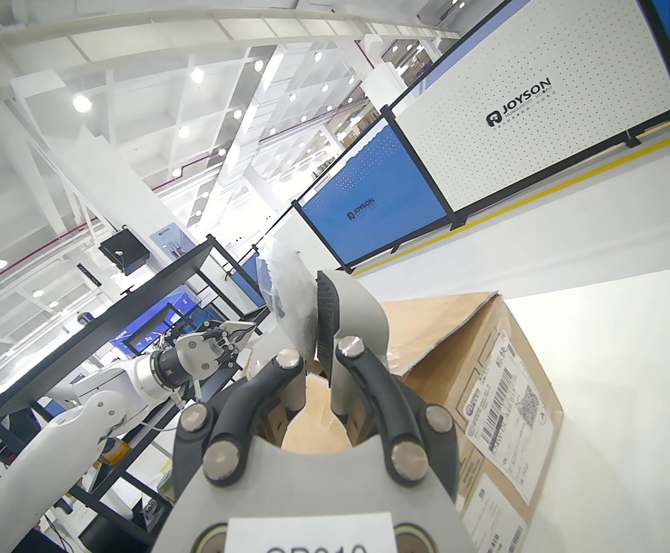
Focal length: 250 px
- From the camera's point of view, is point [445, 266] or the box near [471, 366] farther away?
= point [445, 266]
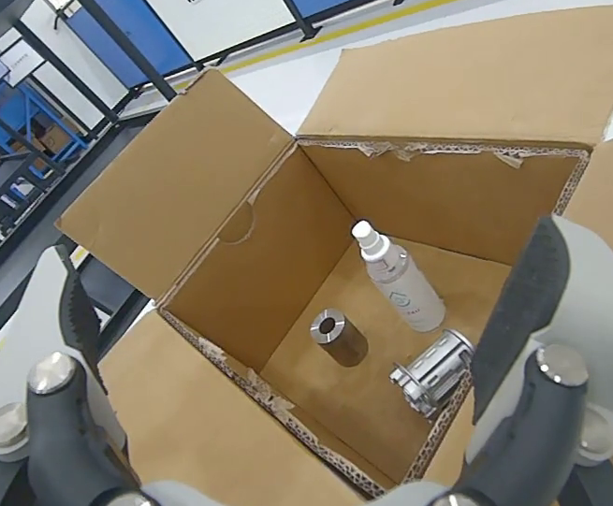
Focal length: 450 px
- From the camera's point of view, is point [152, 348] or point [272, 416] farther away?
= point [152, 348]
